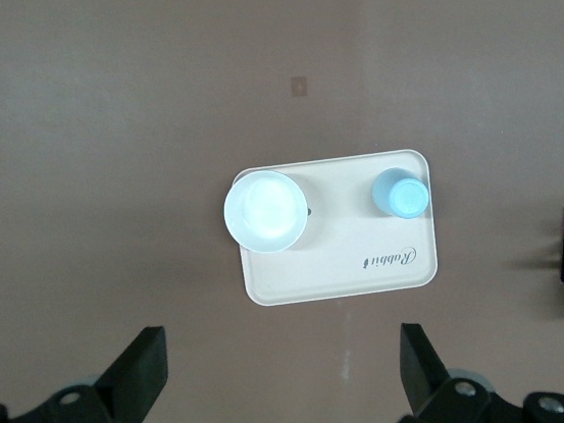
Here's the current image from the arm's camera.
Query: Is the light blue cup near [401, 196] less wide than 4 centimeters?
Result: no
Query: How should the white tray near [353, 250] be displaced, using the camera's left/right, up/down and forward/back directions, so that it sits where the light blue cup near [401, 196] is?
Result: right 5.2 centimeters, up 8.9 centimeters, back 10.3 centimeters
